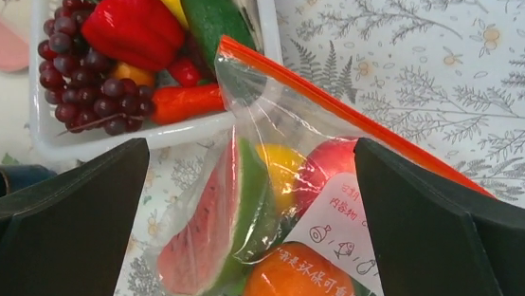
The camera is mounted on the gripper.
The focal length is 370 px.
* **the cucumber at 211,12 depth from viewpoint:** 320 millimetres
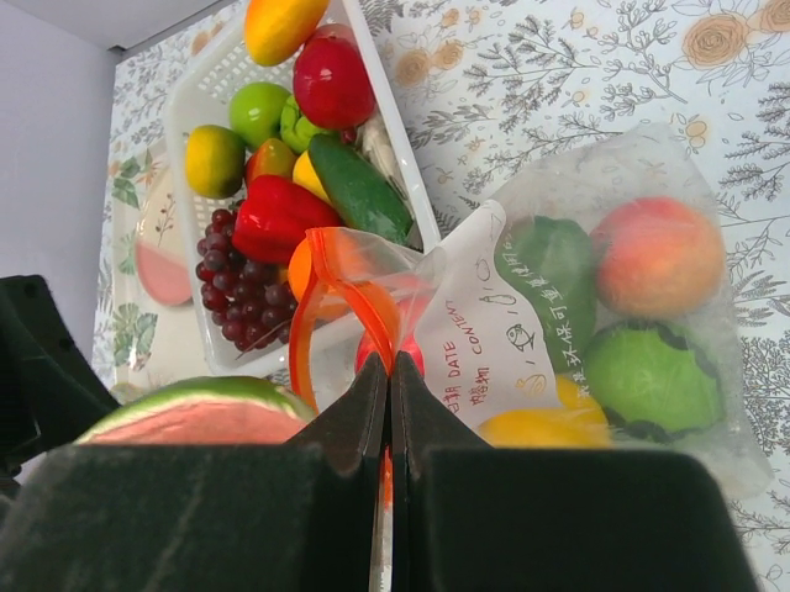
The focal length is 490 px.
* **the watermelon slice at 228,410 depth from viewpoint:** 172 millimetres
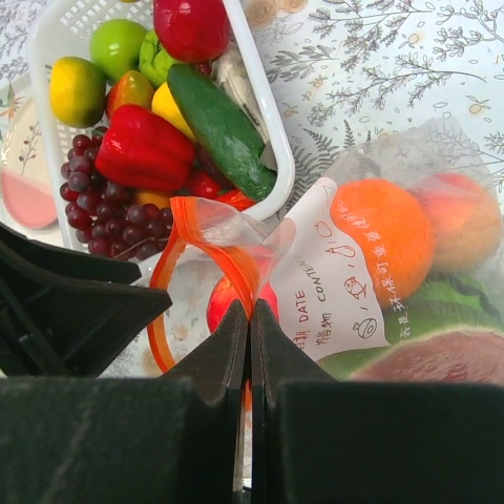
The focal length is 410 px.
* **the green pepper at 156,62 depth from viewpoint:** 435 millimetres
